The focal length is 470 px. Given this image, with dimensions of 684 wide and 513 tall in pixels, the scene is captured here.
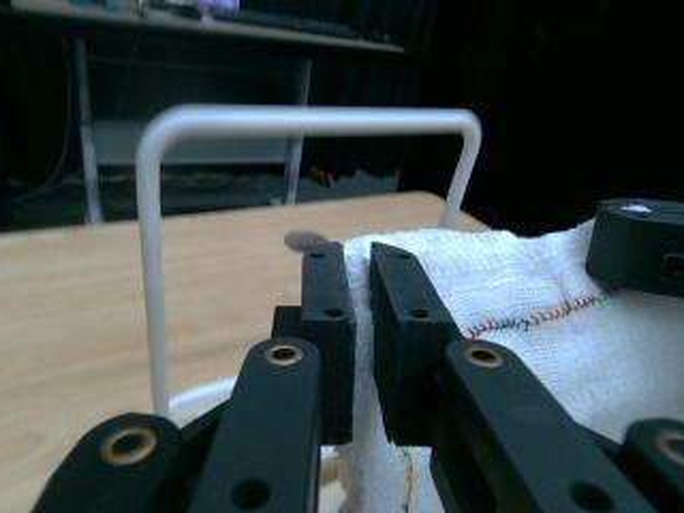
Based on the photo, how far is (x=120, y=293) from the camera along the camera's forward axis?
36.0 centimetres

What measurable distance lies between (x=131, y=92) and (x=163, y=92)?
0.12 meters

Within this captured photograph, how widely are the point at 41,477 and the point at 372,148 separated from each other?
92.87 inches

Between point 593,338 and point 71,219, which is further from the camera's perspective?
point 71,219

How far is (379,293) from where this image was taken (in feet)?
0.30

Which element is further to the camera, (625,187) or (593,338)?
(625,187)

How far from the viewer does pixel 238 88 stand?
1926mm

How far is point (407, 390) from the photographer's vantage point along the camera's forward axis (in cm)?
7.8

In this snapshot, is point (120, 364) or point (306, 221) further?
point (306, 221)

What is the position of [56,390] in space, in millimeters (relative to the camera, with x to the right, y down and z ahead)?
(-174, 82, 270)

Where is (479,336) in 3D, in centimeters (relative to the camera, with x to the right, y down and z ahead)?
(3.2, 1.8, 10.9)

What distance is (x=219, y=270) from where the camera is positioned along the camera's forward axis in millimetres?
412

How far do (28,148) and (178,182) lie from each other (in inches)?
23.20

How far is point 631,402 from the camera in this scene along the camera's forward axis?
12.8cm

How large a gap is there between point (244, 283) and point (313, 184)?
1956 mm

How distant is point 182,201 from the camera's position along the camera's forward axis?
74.29 inches

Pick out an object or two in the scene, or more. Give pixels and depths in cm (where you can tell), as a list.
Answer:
- rack (285, 120)
- towel (507, 311): 11.7 cm

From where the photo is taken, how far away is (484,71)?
1.35m
